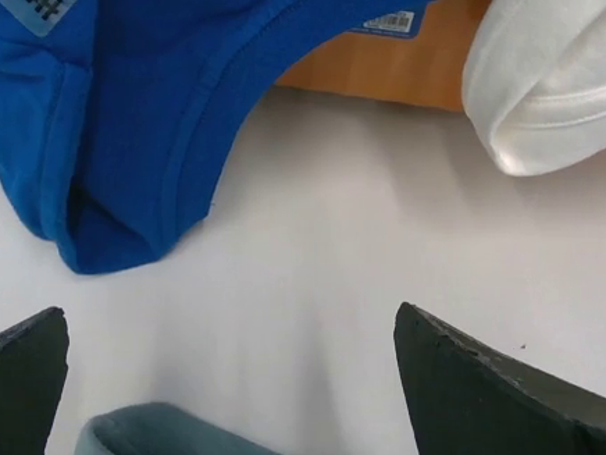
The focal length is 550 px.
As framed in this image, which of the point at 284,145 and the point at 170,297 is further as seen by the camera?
the point at 284,145

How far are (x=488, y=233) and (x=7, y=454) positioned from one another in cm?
22.4

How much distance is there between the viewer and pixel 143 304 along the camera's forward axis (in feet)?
0.74

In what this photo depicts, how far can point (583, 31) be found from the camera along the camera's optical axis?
0.18 metres

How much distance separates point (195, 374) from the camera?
0.21 m

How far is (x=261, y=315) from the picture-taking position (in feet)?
0.76

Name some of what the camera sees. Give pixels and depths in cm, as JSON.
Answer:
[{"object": "orange basket", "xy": [400, 68], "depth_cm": 24.6}, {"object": "royal-blue t-shirt", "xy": [149, 48], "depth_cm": 17.2}, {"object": "white t-shirt", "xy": [594, 48], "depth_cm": 18.0}]

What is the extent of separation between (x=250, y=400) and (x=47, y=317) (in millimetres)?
105

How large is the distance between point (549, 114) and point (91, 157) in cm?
16.2

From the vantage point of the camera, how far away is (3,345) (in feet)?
0.34

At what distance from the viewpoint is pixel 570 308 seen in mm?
250

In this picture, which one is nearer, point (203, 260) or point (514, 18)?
point (514, 18)

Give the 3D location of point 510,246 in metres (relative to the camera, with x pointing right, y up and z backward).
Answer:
(0.096, -0.009, -0.263)

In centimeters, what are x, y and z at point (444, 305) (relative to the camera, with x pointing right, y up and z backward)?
(6.1, -3.4, -24.2)

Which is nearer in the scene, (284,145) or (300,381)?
(300,381)

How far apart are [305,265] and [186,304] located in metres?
0.06

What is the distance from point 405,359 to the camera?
0.15 m

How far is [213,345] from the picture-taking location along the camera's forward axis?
0.22m
